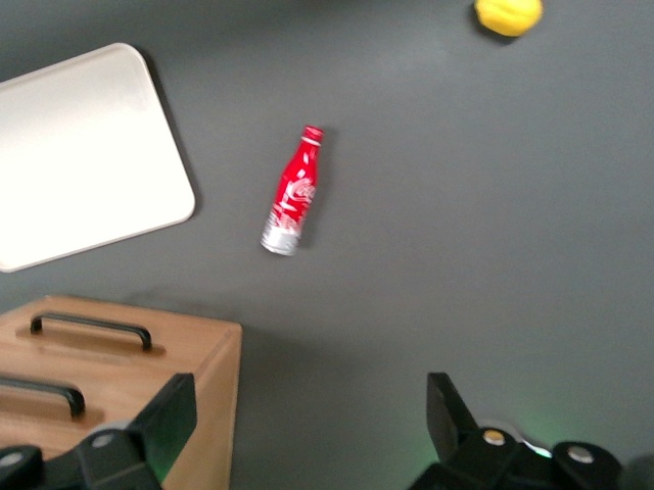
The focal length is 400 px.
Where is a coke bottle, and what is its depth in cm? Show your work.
Position in the image: (298, 181)
Endpoints: (275, 253), (315, 127)
Apparent size = √((315 − 275)² + (253 − 127)²) = 132 px
Real size ≈ 19.2 cm
Distance = focal length × real size ÷ apparent size = 400 × 19.2 ÷ 132 = 58.2 cm
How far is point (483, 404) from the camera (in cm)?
66.3
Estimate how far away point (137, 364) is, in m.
0.497
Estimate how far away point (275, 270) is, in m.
0.629
